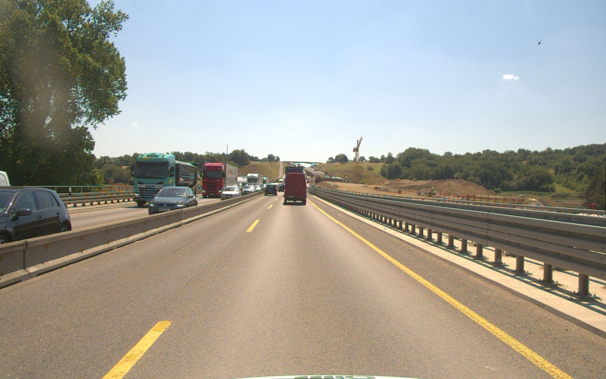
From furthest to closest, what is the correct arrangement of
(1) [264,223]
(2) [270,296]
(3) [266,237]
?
(1) [264,223], (3) [266,237], (2) [270,296]

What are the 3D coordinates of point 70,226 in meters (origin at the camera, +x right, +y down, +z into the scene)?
(-5.60, 0.90, 12.03)

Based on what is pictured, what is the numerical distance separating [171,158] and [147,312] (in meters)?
31.4

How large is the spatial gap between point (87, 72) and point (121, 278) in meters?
49.5

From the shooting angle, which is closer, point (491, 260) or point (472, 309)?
point (472, 309)

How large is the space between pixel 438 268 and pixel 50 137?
57.4m

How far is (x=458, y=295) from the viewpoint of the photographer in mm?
7448

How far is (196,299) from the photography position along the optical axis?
22.7 feet

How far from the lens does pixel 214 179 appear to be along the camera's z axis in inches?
2373

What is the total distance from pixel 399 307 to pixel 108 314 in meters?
3.63

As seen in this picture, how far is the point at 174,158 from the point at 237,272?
29.8 m

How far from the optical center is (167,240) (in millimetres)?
14284

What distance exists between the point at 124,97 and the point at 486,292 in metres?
57.8

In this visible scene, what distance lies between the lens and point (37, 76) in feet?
163

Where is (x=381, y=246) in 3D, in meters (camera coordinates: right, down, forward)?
(1.99, 1.54, 13.76)

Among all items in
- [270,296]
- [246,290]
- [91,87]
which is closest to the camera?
[270,296]

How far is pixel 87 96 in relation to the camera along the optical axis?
53117 millimetres

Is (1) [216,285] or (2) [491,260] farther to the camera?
(2) [491,260]

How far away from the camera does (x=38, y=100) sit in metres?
54.5

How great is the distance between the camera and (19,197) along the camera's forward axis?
1070cm

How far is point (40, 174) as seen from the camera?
4941 cm

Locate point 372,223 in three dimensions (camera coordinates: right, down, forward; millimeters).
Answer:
(2682, 1472, 21104)

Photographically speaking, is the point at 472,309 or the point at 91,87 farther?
the point at 91,87
